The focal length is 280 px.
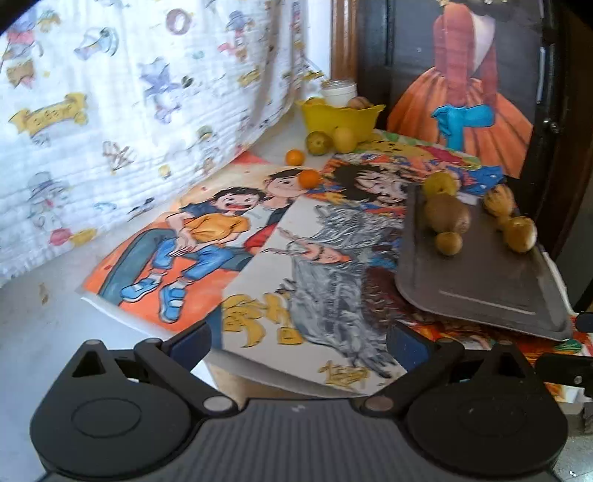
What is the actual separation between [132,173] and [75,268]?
0.363 ft

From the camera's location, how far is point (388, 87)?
796mm

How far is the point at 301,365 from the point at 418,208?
29.0cm

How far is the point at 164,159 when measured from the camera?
0.823ft

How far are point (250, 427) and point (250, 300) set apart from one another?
0.15 metres

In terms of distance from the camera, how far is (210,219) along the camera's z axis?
0.32 m

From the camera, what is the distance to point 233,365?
0.16 m

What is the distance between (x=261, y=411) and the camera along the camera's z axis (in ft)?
0.19

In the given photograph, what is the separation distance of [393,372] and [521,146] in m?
1.11

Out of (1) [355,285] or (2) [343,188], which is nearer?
(1) [355,285]

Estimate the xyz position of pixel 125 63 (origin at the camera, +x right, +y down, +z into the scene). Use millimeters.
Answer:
(-156, -174, 162)

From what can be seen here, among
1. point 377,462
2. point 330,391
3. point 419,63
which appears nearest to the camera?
point 377,462

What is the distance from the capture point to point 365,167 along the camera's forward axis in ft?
1.58

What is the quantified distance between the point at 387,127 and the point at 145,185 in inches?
35.57

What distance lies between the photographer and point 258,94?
1.326ft

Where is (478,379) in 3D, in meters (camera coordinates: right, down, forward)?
(0.053, 0.036, 0.062)

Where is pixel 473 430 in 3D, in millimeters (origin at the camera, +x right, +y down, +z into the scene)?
(40, 40, 44)

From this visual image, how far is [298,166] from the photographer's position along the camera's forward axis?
1.550 feet

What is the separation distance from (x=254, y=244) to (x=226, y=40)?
27.5 centimetres

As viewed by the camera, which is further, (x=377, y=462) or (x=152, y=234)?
(x=152, y=234)

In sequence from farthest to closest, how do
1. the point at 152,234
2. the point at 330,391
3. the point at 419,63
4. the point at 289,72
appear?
the point at 419,63 → the point at 289,72 → the point at 152,234 → the point at 330,391

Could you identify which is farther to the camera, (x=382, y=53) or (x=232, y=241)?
(x=382, y=53)

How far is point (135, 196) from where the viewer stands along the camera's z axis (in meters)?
0.23
